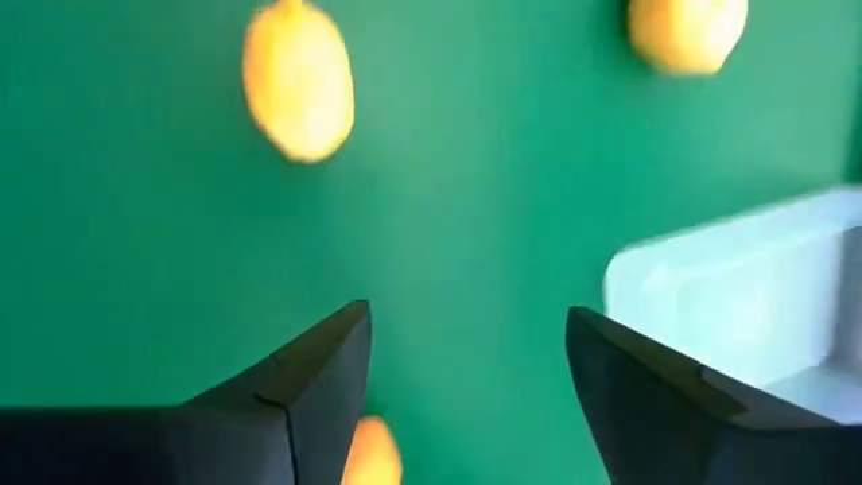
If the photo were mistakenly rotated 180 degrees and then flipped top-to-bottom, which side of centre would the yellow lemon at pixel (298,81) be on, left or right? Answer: right
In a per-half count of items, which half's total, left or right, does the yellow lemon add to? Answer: left
